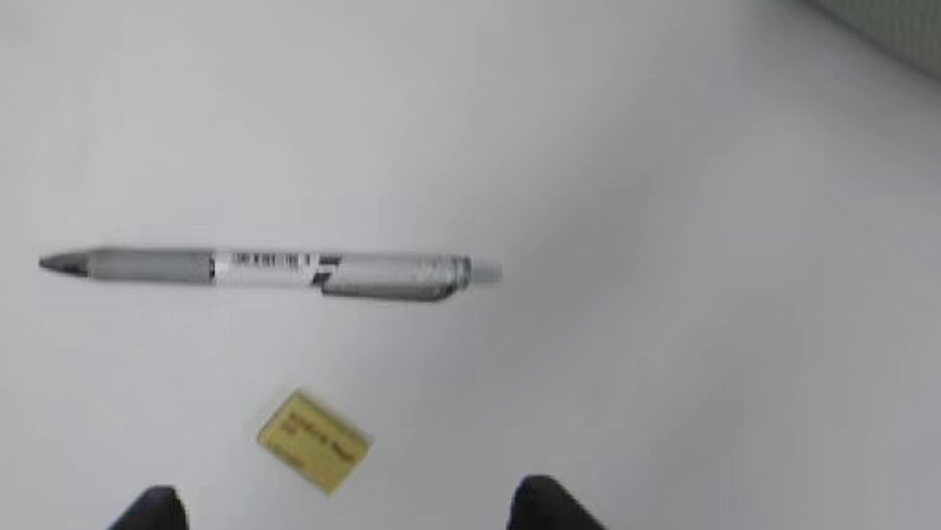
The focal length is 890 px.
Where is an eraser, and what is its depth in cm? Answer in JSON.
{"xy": [317, 443], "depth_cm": 29.8}
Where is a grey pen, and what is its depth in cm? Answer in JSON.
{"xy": [270, 268], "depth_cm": 28.4}
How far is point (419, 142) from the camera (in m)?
0.285
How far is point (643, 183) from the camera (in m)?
0.293
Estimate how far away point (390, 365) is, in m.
0.304
